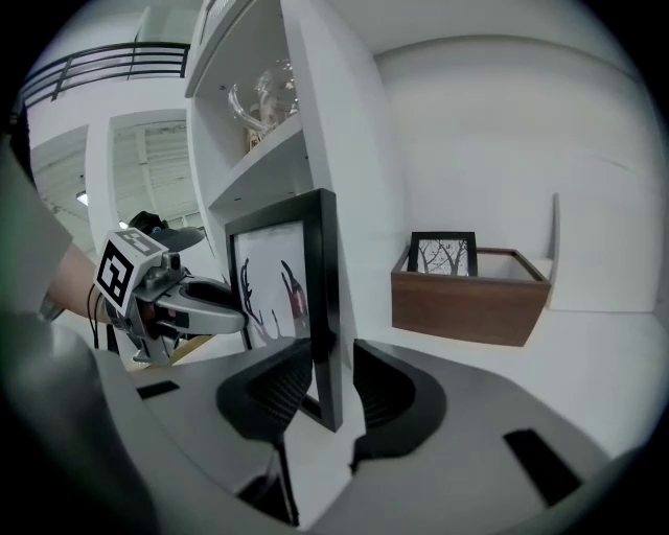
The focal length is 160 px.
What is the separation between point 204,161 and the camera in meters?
0.209

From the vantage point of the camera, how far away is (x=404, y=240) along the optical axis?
0.257 m

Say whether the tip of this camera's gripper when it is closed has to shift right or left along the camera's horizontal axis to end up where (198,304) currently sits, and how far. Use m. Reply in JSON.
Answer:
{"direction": "left", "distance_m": 0.140}

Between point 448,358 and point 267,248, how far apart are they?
23.8 cm

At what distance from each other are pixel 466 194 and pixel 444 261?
12.4 cm

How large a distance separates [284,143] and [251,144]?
226mm

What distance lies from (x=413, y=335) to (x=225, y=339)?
1.113ft

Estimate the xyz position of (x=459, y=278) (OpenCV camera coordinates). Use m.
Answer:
(0.142, 0.017, 0.154)

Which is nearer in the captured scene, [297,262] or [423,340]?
[297,262]

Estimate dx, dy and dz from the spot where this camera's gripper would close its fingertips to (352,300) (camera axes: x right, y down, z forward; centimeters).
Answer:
(2.0, -2.4, 1.4)

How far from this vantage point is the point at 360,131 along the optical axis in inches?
4.66

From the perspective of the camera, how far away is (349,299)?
0.119 metres

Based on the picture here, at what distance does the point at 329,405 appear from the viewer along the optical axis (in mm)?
106

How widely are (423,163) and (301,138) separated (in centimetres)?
24.4

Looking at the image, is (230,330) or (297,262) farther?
(230,330)

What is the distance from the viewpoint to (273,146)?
102 millimetres

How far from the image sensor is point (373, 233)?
0.148 metres

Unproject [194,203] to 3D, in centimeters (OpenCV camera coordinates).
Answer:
(-420.2, -180.2, 363.4)

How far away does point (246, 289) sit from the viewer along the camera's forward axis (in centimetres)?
14.1

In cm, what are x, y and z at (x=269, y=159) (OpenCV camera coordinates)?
(-6.0, -9.4, 12.1)

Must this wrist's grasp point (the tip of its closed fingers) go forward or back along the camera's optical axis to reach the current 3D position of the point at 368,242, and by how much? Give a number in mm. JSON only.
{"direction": "forward", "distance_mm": 32}

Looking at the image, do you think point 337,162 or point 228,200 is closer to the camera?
point 337,162

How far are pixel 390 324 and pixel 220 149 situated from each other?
0.435 m

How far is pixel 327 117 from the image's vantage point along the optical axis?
0.083 meters

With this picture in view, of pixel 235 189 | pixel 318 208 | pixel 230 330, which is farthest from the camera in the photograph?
pixel 235 189

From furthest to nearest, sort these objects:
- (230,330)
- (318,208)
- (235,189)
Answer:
(235,189) > (230,330) > (318,208)

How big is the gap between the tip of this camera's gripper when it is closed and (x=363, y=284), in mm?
54
